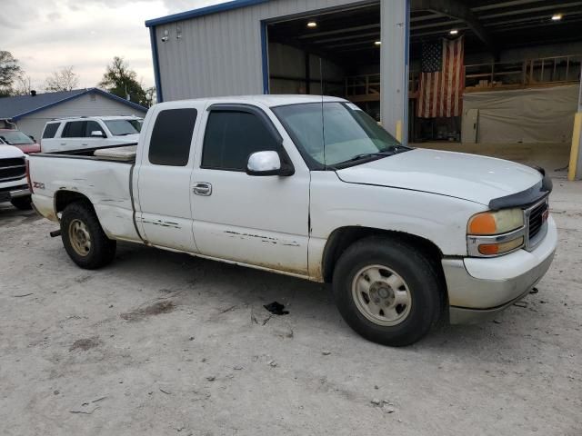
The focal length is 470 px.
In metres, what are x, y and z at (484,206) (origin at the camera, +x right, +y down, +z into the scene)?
(1.22, -0.07, 2.97)

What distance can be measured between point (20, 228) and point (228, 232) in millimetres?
6031

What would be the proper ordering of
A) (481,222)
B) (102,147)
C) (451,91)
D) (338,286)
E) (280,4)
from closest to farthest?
(481,222) < (338,286) < (102,147) < (280,4) < (451,91)

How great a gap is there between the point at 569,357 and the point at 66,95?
129 feet

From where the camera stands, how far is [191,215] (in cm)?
435

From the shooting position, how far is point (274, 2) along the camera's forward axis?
12500 millimetres

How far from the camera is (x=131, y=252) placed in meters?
6.31

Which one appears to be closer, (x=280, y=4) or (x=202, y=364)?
(x=202, y=364)

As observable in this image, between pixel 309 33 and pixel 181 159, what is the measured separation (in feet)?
57.5

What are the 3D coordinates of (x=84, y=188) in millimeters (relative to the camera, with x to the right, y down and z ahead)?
(-2301, -329, 5238)

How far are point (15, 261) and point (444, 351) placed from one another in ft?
18.5

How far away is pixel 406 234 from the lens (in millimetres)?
3350

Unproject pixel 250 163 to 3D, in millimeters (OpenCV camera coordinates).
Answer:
(-304, -406, 3535)

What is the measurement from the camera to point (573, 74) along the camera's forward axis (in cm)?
2108

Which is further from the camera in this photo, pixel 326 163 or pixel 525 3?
pixel 525 3

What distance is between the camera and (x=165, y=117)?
460 centimetres

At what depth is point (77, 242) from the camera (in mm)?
5621

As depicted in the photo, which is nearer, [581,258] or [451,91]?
[581,258]

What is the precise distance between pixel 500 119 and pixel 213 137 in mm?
17432

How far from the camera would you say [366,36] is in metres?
20.9

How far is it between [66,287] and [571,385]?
186 inches

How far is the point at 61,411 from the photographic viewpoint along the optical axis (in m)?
2.93

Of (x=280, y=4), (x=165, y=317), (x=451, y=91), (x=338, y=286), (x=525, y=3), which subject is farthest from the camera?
(x=451, y=91)
